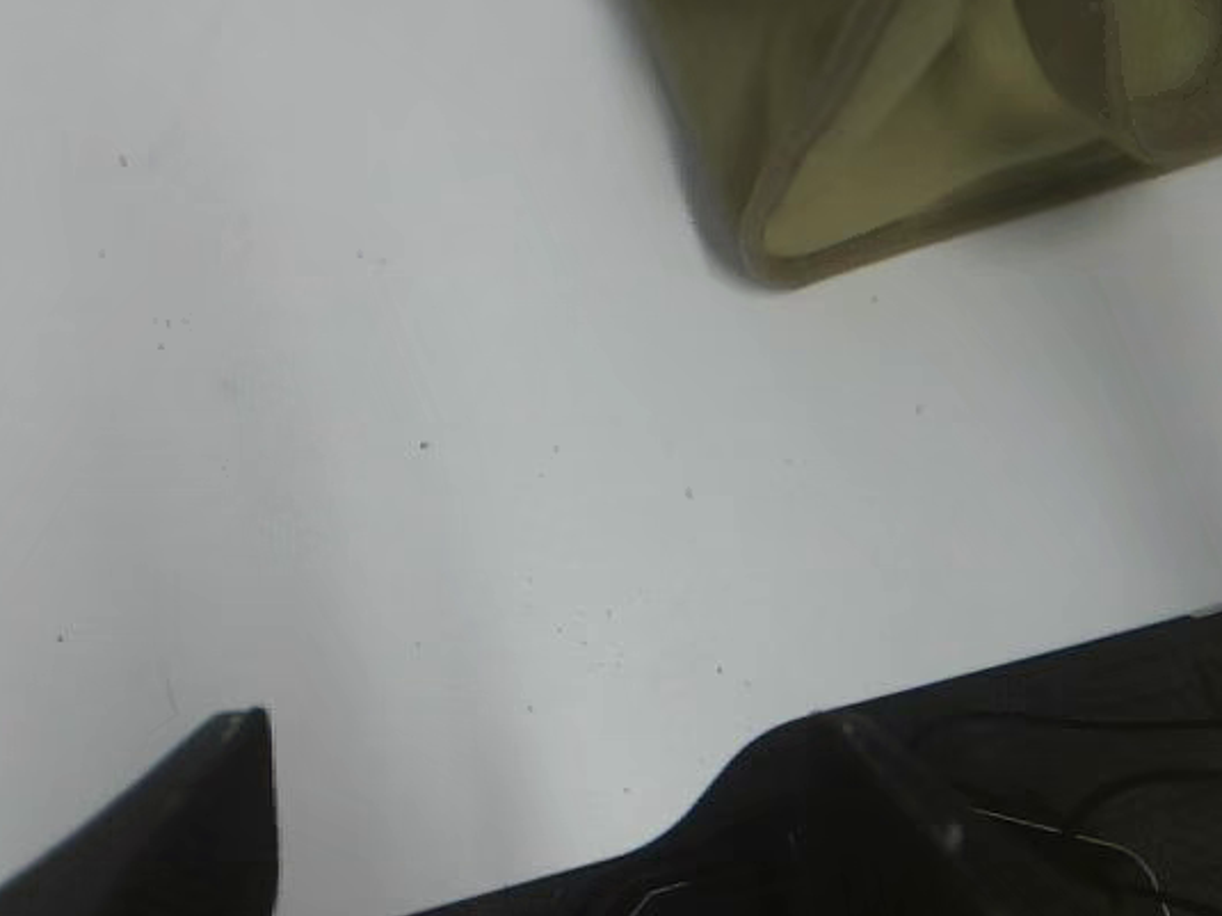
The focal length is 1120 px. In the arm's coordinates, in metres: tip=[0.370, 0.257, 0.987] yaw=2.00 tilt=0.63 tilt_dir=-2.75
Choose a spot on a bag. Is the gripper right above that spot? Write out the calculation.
Bag: at (882, 145)
Where the gripper would land: (504, 796)
Offset right in the image ≈ 0.105 m
Offset up in the image ≈ 0.182 m
Image right, in the arm's axes = (cos(yaw), sin(yaw)) = (cos(2.00), sin(2.00)) = (-0.416, 0.909)
Image up, in the arm's axes = (-sin(yaw), cos(yaw)) = (-0.909, -0.416)
Move = offset right × image right + offset up × image up = 0.105 × (-0.416, 0.909) + 0.182 × (-0.909, -0.416) = (-0.209, 0.020) m
Target = tip + move = (0.370, 0.257) + (-0.209, 0.020) = (0.161, 0.277) m
Distance to move = √((-0.209)² + 0.020²) = 0.210 m
Lined up (within 0.02 m)? 0.210 ≥ 0.02, so no
